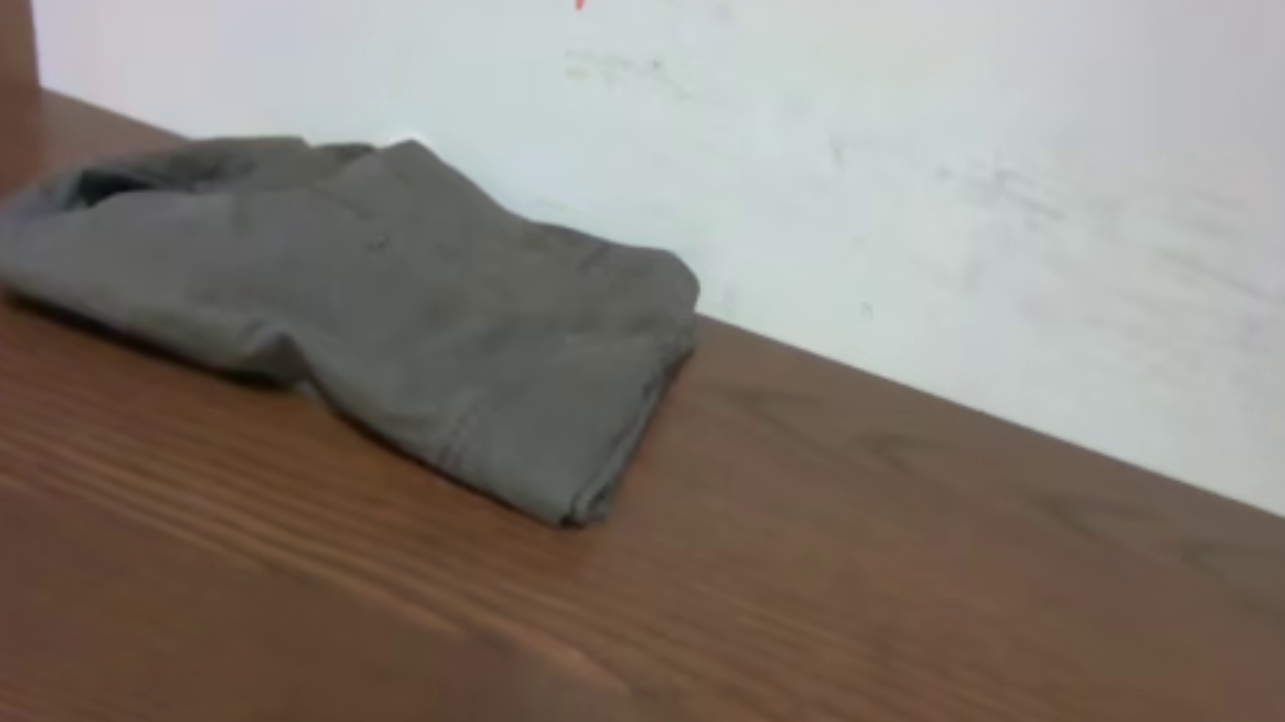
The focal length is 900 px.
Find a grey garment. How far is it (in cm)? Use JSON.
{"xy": [322, 264], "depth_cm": 42.7}
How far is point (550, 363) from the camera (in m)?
0.42
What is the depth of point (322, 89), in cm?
57.1
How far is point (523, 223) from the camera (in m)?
0.53
